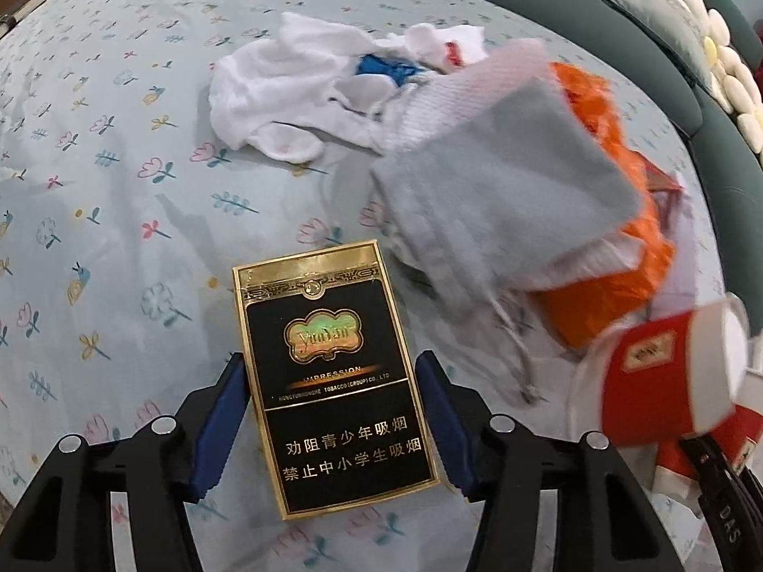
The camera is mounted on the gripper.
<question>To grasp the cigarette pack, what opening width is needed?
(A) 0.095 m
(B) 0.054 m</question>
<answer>(B) 0.054 m</answer>
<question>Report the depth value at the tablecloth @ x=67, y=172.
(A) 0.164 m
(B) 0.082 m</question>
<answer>(A) 0.164 m</answer>
